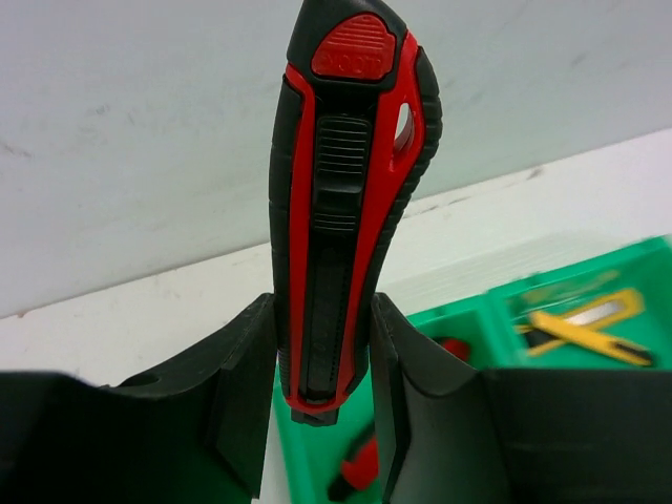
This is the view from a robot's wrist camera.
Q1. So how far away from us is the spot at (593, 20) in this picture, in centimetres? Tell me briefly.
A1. Roughly 27.1 centimetres.

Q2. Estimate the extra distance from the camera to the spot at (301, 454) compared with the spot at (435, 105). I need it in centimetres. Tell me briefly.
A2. About 20.4 centimetres.

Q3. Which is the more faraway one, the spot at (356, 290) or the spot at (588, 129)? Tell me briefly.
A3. The spot at (588, 129) is further away.

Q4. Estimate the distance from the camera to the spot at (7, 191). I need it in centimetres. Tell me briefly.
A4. Its depth is about 28.0 centimetres.

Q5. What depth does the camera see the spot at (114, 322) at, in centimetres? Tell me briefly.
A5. I'd estimate 40.5 centimetres.

